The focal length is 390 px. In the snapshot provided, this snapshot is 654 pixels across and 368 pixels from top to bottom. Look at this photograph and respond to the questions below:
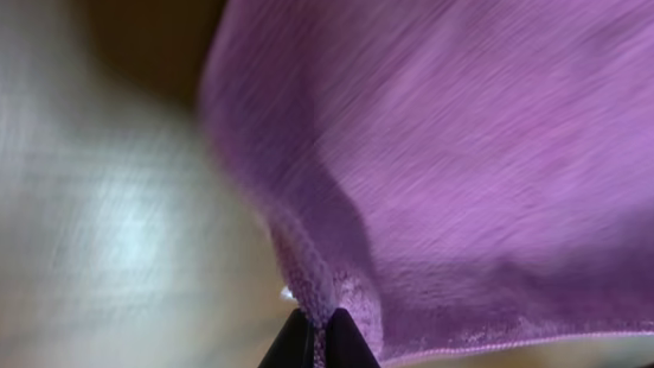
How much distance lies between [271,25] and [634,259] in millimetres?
250

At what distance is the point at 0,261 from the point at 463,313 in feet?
0.579

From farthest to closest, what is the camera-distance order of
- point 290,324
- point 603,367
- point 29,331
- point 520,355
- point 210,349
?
point 603,367 > point 520,355 > point 210,349 > point 29,331 > point 290,324

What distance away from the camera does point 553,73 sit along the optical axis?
0.134 meters

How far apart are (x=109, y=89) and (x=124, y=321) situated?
3.02 inches

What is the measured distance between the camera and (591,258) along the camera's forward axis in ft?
0.704

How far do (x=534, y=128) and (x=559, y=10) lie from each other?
4.2 cm

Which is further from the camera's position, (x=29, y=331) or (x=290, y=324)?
(x=29, y=331)

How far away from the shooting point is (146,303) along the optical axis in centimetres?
12.2

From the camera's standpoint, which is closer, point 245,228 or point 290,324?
point 290,324

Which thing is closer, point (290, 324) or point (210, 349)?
point (290, 324)

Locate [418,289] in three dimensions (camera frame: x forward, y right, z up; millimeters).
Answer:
(166, 39, -45)

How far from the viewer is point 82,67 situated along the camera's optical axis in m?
0.083

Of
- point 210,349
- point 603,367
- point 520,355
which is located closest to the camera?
point 210,349

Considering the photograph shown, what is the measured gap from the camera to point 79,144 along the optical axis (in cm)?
9.1

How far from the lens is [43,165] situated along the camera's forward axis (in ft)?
0.294

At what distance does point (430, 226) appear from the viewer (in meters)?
0.152

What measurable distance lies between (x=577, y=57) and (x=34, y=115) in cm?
16.2

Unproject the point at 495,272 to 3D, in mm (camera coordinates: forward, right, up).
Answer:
(181, 79, -41)

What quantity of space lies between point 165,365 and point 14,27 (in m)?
0.118

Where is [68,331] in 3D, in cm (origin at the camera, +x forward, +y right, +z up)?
(11.6, -8.1, -4.6)

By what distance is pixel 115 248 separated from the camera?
0.108m

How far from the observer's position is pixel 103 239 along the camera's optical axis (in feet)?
0.344
